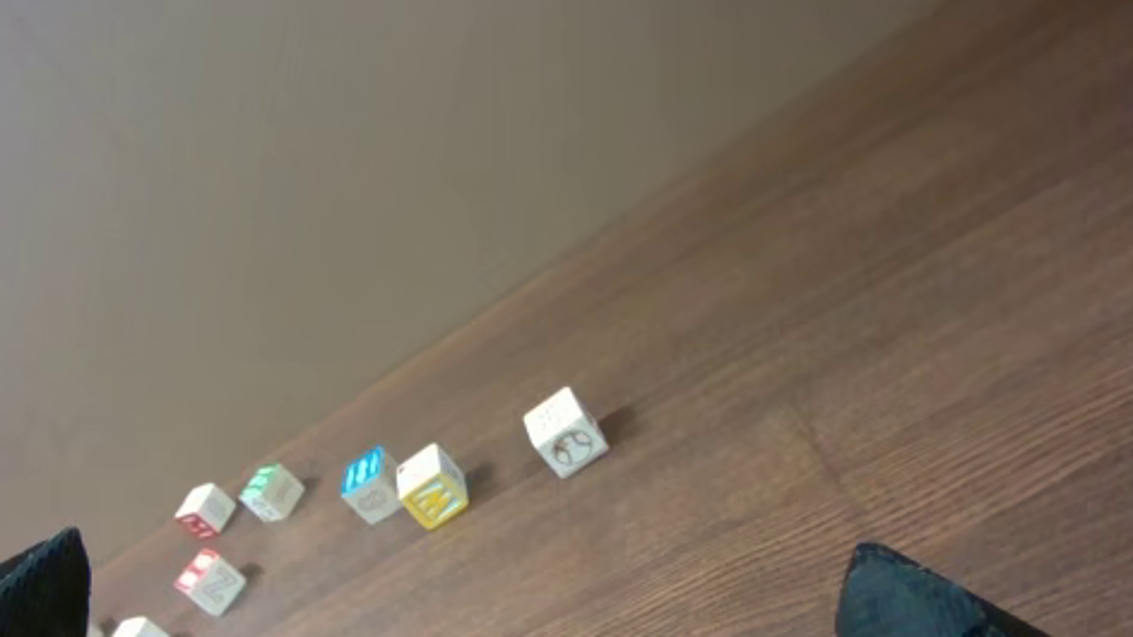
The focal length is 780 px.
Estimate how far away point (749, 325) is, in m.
0.410
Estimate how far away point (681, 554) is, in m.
0.321
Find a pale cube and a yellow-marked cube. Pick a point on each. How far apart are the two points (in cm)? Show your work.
Pale cube: at (366, 489), depth ~ 48.0 cm
Yellow-marked cube: at (431, 479), depth ~ 43.7 cm
Difference in the image plane ~ 4.5 cm
Depth difference = 48.0 - 43.7 = 4.3 cm
Distance = sqrt(difference in the image plane**2 + depth difference**2) = sqrt(4.5**2 + 4.3**2) = 6.2 cm
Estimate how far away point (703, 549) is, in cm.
31.6
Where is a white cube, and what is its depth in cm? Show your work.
Position in the image: (559, 424)
Opposite edges: (542, 405), (586, 462)
Apparent size = sqrt((586 - 542)**2 + (462 - 405)**2) = 72 px
True size ~ 3.7 cm
Distance = focal length * true size / apparent size = 780 * 3.7 / 72 = 40.1 cm
